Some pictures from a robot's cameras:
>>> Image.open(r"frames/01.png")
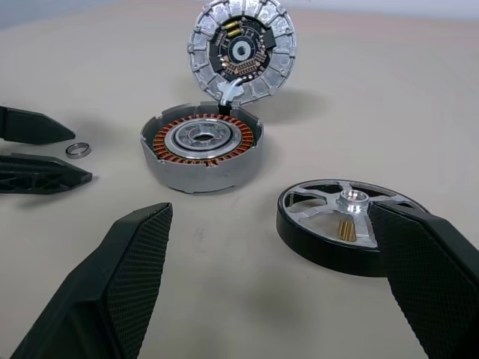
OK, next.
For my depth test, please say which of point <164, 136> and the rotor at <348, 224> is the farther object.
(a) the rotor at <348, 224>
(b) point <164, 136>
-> (b)
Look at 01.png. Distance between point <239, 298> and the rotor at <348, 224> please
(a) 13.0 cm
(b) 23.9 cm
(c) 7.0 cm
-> (c)
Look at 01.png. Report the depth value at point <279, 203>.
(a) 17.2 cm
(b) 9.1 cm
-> (a)
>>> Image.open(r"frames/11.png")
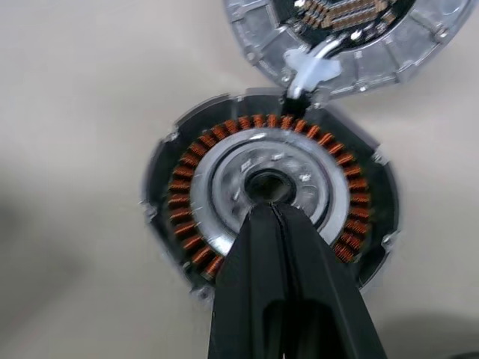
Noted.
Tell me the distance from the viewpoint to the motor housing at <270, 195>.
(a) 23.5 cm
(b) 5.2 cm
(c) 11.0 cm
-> (c)
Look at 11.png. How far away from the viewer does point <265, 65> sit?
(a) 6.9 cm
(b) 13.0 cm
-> (b)
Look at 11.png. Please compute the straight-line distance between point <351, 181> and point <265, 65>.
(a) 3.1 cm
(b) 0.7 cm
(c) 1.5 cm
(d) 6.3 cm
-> (d)
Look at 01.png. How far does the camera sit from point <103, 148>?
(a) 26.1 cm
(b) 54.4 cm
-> (a)
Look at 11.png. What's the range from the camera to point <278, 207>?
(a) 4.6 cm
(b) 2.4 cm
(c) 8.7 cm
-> (c)
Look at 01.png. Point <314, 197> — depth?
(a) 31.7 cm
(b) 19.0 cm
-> (b)
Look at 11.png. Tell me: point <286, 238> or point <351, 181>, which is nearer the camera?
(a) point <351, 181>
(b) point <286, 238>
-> (b)
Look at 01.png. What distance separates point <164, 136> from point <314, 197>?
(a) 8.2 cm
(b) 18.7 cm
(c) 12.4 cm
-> (c)
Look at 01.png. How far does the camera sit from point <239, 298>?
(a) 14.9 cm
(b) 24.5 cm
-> (a)
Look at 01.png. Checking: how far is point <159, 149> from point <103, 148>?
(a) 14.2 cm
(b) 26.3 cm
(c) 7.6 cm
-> (c)
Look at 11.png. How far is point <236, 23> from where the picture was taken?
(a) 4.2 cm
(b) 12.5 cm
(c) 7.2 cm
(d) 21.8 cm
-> (b)
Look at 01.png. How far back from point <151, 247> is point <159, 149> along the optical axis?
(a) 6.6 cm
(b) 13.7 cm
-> (b)
